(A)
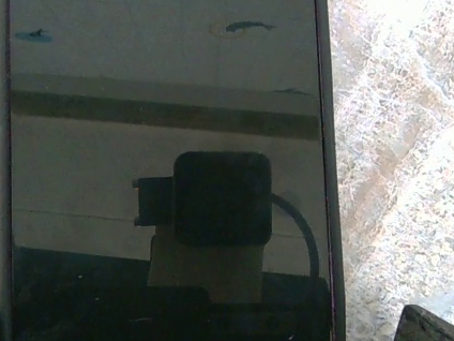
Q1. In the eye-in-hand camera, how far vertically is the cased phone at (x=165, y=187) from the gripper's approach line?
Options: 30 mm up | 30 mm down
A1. 30 mm up

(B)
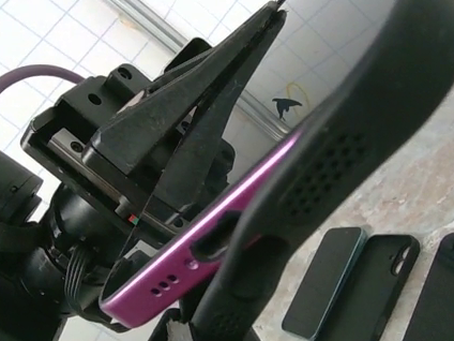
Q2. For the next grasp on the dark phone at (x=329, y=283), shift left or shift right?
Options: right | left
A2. right

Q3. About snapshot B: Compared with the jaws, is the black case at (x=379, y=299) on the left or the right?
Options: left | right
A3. right

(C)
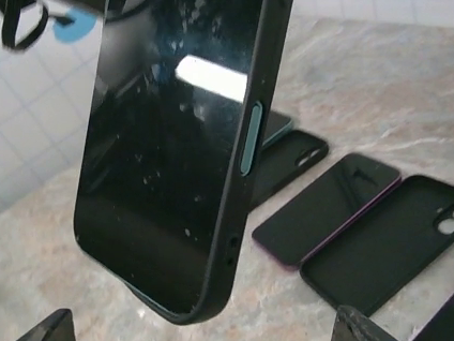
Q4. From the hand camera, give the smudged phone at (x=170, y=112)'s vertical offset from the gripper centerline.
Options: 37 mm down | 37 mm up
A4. 37 mm up

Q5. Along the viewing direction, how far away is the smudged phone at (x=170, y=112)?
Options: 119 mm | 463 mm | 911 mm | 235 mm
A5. 119 mm

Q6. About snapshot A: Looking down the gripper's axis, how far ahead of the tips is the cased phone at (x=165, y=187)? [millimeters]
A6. 12 mm

